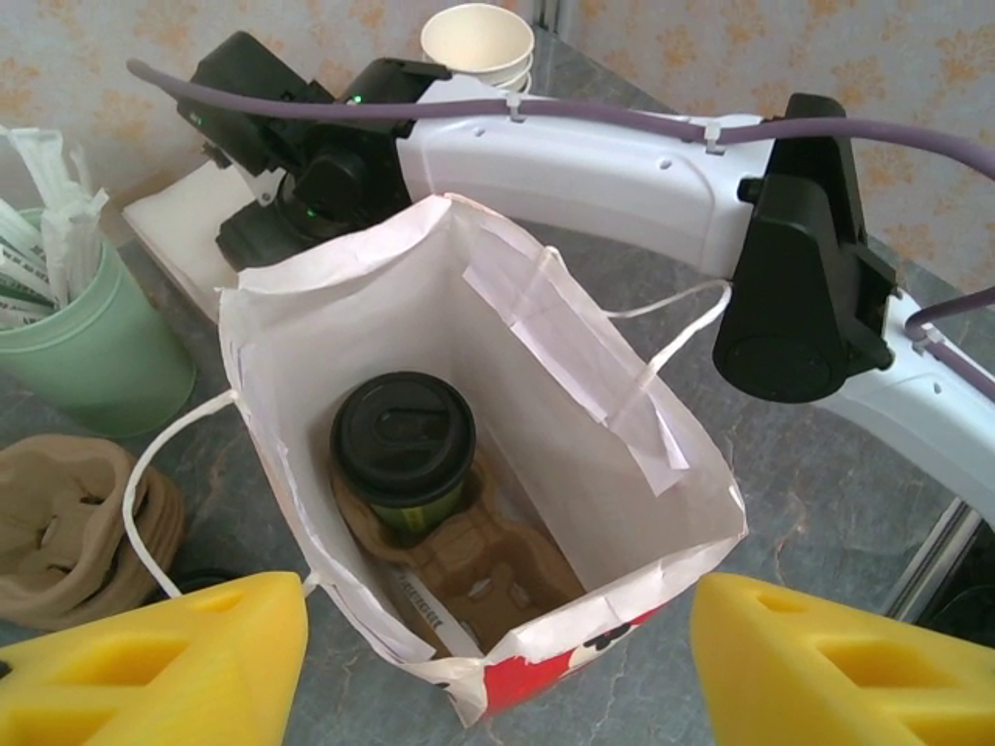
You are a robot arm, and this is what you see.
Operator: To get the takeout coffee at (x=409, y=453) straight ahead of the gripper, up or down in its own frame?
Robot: down
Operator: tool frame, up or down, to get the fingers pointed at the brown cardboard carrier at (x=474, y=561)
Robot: down
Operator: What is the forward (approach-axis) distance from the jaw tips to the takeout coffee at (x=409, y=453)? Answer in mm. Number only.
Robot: 230
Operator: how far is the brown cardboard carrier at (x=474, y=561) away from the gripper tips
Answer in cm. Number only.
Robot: 34.2
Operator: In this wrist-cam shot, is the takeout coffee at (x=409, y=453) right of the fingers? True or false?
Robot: false
